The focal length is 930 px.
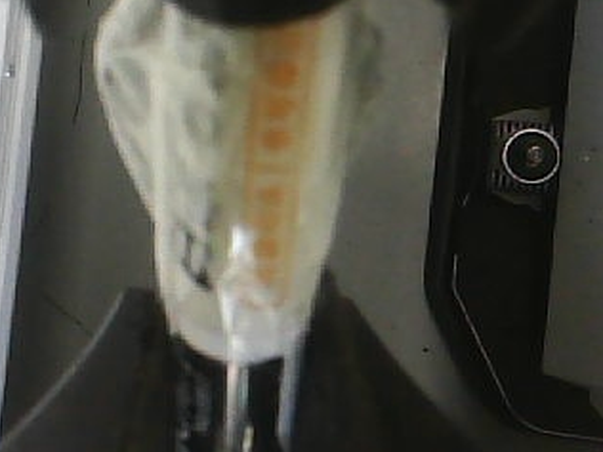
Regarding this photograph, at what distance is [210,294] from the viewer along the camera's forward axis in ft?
0.316

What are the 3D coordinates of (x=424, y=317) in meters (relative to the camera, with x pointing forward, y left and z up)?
(1.036, -0.132, -0.098)

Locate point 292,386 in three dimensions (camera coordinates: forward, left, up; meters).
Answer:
(0.108, 0.001, -0.018)

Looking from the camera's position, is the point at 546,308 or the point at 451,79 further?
the point at 451,79

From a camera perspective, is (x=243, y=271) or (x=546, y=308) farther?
(x=546, y=308)

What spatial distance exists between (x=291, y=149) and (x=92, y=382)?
0.109 ft

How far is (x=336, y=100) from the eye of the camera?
0.085 m

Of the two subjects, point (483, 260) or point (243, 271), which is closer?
point (243, 271)

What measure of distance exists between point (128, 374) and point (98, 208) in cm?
98.0

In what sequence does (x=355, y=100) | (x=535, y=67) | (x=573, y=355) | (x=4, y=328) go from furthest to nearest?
(x=535, y=67), (x=573, y=355), (x=4, y=328), (x=355, y=100)

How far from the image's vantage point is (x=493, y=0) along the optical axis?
6.4cm

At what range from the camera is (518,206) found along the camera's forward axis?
2.908 ft

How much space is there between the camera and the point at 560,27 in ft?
2.792

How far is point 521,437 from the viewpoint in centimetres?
103.4

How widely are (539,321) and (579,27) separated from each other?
26.9cm

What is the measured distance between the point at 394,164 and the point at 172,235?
94.3 centimetres

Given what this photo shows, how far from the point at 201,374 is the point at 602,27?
28.84 inches

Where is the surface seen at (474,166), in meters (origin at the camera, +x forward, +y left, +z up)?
(0.916, -0.166, 0.058)

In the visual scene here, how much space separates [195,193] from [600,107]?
0.723 m

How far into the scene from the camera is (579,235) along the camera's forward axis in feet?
2.561

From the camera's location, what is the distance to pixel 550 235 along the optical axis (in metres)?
0.867

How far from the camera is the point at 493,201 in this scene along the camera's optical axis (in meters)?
0.898

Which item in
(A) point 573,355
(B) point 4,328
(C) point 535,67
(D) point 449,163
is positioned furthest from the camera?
(D) point 449,163
